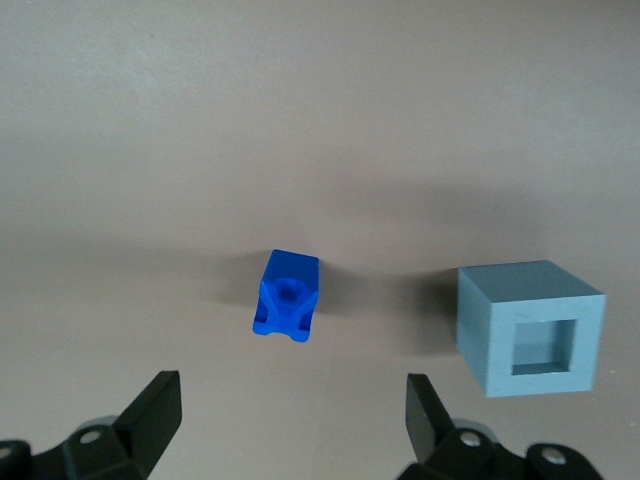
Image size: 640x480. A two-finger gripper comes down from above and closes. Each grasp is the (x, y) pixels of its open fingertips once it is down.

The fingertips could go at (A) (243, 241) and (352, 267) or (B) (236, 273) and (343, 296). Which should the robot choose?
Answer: B

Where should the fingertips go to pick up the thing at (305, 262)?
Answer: [[245, 293], [326, 309]]

